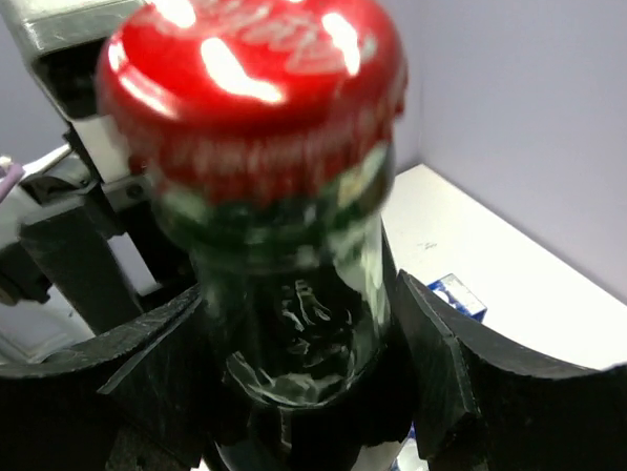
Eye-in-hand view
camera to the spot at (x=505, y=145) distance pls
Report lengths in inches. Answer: Around 31.1 in.
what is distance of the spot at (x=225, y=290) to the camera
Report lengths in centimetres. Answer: 9.9 cm from the camera.
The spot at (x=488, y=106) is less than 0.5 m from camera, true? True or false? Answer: False.
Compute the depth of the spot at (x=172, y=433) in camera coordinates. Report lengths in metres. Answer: Maybe 0.098 m.
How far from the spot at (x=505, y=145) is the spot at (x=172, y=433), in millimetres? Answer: The distance is about 834 mm.
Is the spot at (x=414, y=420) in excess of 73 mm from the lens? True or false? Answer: True.
